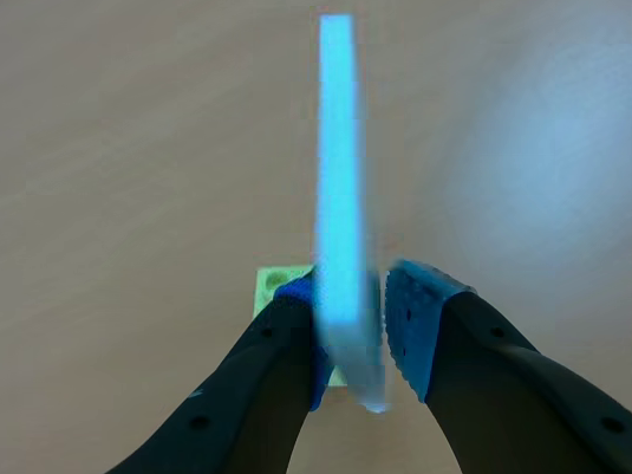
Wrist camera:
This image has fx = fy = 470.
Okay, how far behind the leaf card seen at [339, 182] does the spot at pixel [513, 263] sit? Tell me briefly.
0.072 meters.
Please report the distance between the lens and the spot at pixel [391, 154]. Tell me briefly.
About 0.183 meters.
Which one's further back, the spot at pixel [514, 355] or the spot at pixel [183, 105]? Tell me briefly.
The spot at pixel [183, 105], it's more distant.
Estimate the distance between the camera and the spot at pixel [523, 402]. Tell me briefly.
About 0.072 meters.
